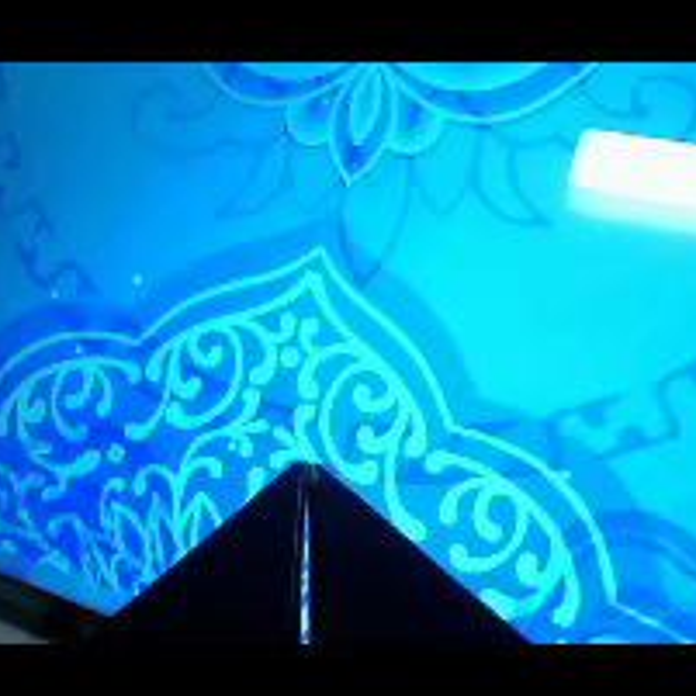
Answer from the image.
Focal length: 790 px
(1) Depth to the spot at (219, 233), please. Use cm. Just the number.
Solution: 53.6
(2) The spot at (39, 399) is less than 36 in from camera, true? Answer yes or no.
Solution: yes
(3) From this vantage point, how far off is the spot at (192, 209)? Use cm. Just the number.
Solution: 54.3
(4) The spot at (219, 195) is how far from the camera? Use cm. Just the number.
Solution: 53.8
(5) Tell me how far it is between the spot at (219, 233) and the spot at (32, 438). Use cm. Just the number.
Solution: 20.2
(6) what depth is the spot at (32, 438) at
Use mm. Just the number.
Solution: 561
